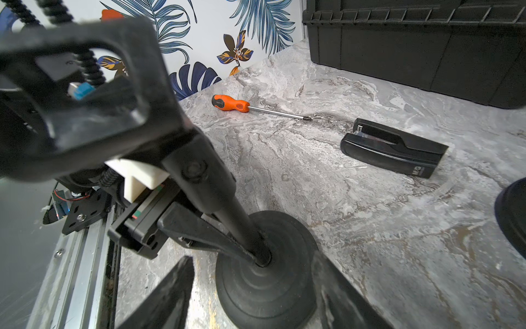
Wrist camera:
Prompt: Would the black stapler @ [377, 144] go between two walls 0.1 metres apart?
Response: Yep

